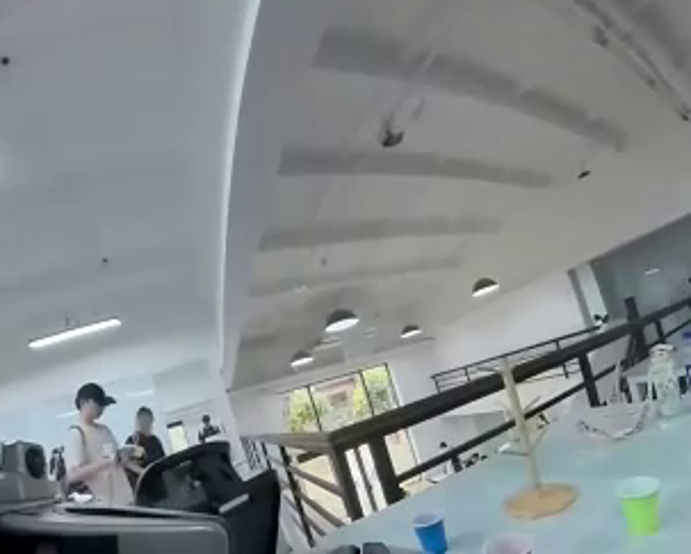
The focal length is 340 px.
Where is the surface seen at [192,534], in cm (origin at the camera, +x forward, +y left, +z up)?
(11.9, 7.2, -11.1)

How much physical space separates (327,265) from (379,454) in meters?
5.097

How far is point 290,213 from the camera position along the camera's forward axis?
16.100 ft

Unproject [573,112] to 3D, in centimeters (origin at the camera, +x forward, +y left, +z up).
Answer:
(411.4, -294.6, 236.2)

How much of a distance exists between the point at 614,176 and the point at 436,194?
2993mm

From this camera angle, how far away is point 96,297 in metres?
4.647

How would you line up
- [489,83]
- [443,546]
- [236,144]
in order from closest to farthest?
[443,546]
[236,144]
[489,83]

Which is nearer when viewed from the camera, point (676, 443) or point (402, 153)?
point (676, 443)

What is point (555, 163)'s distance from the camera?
5.365 meters

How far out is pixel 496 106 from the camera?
366.3cm

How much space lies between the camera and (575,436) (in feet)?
3.082

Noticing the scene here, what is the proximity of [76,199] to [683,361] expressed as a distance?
4.685m

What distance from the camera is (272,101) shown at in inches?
50.75

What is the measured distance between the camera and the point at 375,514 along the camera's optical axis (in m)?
0.850

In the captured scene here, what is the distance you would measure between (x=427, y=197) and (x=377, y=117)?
2.093 m

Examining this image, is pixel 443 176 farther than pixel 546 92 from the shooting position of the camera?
Yes

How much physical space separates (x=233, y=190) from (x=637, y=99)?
5.310 metres

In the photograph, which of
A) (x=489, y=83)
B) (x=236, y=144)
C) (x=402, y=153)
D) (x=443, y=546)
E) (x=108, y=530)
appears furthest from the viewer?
(x=402, y=153)

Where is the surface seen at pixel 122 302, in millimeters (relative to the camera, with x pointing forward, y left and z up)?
(4946, 3480, -236)

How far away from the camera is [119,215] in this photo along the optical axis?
3689mm

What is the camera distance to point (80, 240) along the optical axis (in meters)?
3.729

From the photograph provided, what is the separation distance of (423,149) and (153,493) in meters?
4.691

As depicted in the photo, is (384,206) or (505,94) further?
(384,206)
